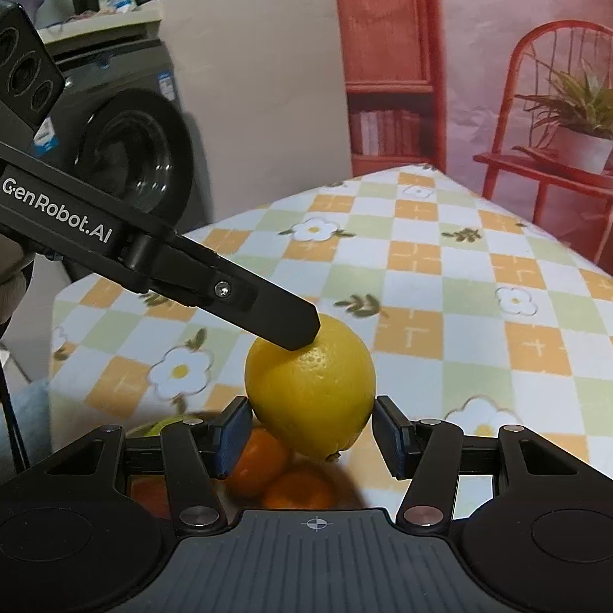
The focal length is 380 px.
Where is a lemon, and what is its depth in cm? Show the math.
Position in the image: (314, 394)
Edge pixels: (254, 413), (374, 367)
Size in the image = √((374 - 254)² + (413 - 367)²) = 129 px
Actual size ≈ 4.7 cm
Distance from the camera = focal length · actual size / size in the image = 380 · 4.7 / 129 = 13.8 cm
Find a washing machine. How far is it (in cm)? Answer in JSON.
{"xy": [118, 127], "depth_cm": 91.2}
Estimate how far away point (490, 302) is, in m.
0.32
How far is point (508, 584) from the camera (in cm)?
3.7
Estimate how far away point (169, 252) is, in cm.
9.4
